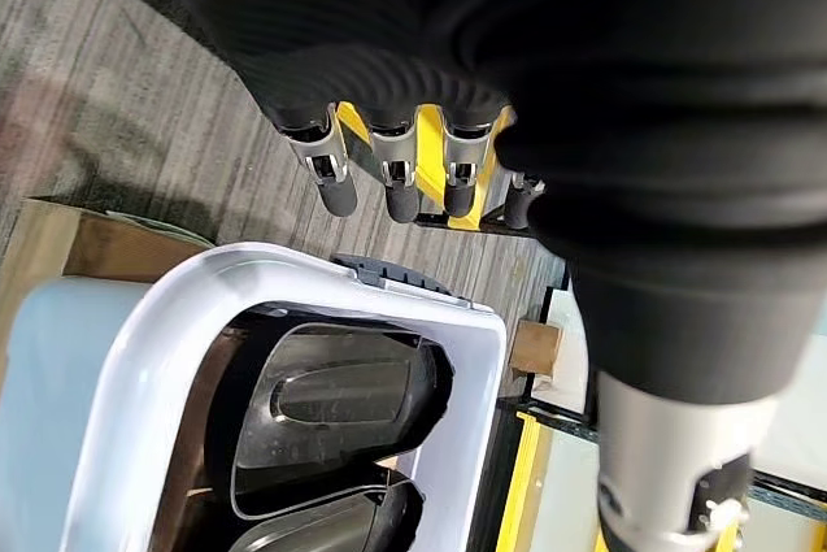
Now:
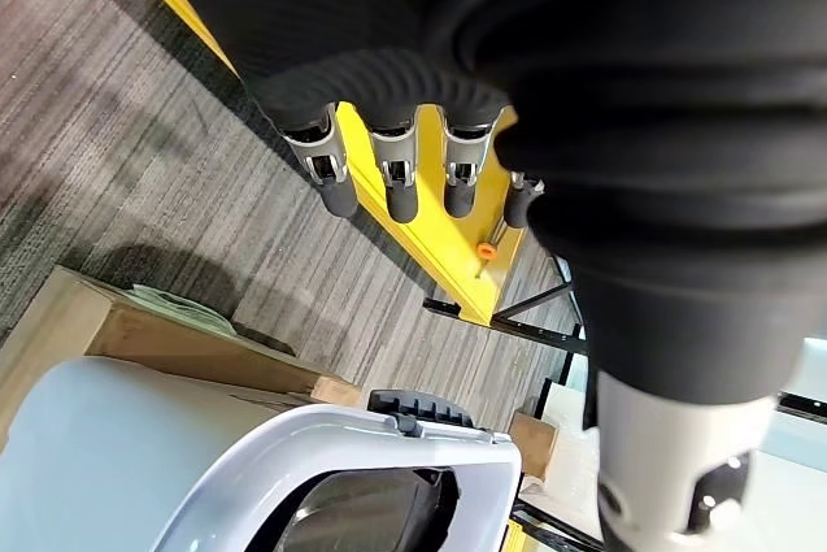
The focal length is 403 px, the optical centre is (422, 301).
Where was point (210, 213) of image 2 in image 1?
[168, 133]
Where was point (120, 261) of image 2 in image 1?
[88, 190]
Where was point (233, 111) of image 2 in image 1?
[167, 17]
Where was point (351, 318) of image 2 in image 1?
[338, 237]
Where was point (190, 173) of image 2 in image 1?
[136, 90]
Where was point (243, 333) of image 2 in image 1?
hidden
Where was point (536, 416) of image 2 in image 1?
[541, 321]
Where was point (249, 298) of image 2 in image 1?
[229, 221]
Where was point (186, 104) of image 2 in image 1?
[116, 14]
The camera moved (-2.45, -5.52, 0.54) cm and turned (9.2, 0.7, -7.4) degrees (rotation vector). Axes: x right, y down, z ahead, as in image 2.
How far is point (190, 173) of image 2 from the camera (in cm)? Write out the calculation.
In image 1: (136, 90)
Lens distortion: small
Without the rotation = (136, 90) rotated by (-9.2, -0.7, 7.4) degrees = (174, 133)
Shift in y = 133 - 173 = -40 px
Pixels from centre = 133 - 301 = -168 px
Depth = (focal length * move down - pixels from centre * move ahead) / shift = (403 * (-5.52) - (-168) * 0.54) / (-40) = (-2224.56 - (-90.72)) / (-40) = -2133.84 / (-40) = 53.3 cm
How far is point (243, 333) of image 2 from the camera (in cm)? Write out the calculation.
In image 1: hidden, so can't triangulate
Depth: about 63.1 cm
